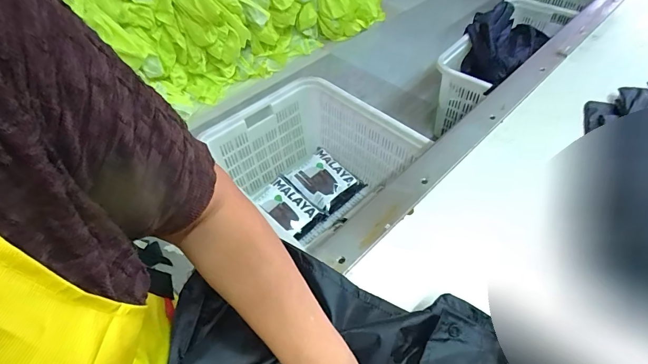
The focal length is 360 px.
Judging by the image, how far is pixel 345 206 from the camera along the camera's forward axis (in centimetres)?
145.5

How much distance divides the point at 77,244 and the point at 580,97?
81.7 centimetres

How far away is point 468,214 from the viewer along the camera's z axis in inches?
23.48

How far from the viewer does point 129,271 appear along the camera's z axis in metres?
0.26

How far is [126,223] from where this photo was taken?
24.9 cm

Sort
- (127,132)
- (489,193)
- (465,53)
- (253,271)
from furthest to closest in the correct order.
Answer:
(465,53)
(489,193)
(253,271)
(127,132)

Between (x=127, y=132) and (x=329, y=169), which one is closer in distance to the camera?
(x=127, y=132)

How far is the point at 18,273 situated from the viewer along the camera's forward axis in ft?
0.57

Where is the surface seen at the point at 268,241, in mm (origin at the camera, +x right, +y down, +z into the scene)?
(-51, 56, 340)

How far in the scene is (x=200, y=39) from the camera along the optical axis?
5.760 feet

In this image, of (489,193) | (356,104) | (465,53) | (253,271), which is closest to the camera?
(253,271)

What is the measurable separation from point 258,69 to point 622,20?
5.442ft

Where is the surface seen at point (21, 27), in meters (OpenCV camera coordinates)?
(-0.138, -0.071, 0.166)

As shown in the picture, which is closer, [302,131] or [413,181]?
[413,181]

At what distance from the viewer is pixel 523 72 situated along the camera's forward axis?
2.192ft

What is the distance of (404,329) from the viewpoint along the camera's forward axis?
359 mm

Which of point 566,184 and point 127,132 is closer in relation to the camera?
point 127,132

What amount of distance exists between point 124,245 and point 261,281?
115 mm

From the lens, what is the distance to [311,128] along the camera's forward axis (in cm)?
153.4

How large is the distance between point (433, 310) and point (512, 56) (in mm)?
1776

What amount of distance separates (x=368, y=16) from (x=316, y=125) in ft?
4.00

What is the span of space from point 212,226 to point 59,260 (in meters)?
0.13

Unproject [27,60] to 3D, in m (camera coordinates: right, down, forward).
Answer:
(-0.138, -0.057, 0.169)
